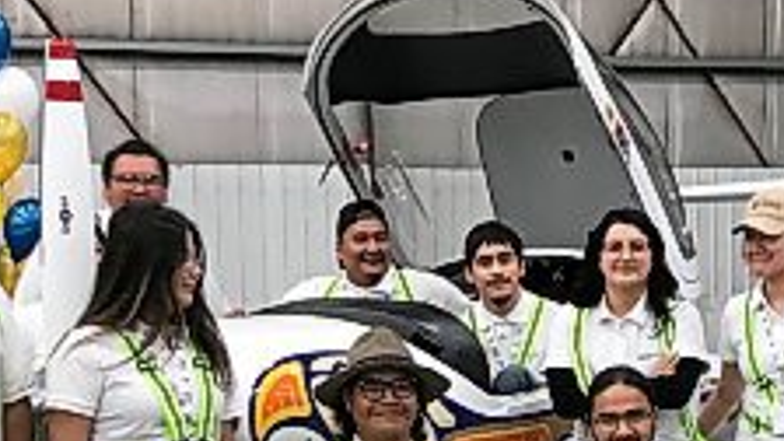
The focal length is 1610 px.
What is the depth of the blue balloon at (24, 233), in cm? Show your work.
Edges: (22, 198), (22, 261)
Physical size ≈ 21.6 cm
Apparent size = 261 - 198 = 63 px
Depth = focal length × physical size / apparent size = 1610 × 21.6 / 63 = 552.0 cm
